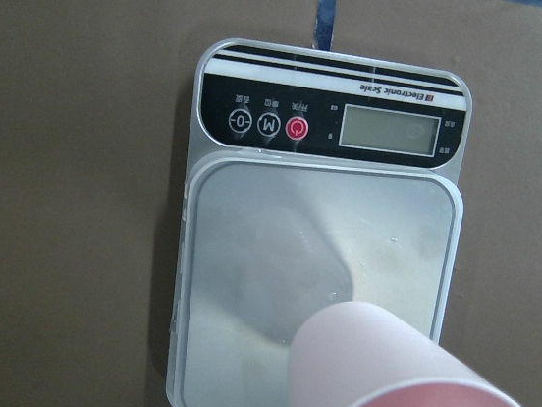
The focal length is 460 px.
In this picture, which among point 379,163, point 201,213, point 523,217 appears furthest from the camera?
point 523,217

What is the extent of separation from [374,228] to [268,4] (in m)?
0.129

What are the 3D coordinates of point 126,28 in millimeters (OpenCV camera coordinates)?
(-73, -88, 230)

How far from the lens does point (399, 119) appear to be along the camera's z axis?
0.242m

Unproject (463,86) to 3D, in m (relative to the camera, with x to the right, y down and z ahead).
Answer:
(0.103, -0.062, 0.245)

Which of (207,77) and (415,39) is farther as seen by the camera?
(415,39)

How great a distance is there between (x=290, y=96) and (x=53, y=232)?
0.473 feet

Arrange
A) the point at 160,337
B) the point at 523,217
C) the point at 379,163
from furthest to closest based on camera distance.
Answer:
the point at 523,217
the point at 160,337
the point at 379,163

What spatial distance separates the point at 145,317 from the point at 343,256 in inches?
4.66

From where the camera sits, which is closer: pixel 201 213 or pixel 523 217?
pixel 201 213

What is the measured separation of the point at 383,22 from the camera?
0.252 m

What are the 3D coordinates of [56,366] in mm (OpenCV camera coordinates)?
(-122, 93, 257)

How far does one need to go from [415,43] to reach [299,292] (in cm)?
15.2

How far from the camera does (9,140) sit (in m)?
0.230

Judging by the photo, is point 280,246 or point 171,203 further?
point 171,203

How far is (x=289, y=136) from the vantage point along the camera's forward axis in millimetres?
233

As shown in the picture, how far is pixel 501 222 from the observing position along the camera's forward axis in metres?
0.292

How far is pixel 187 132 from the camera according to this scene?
0.245 m

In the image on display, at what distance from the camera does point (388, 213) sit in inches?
9.32

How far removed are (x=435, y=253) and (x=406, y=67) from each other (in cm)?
9.9

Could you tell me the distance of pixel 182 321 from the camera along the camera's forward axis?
9.02 inches

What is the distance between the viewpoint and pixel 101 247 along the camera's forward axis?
0.249 m

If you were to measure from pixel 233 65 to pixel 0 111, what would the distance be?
11.9 centimetres
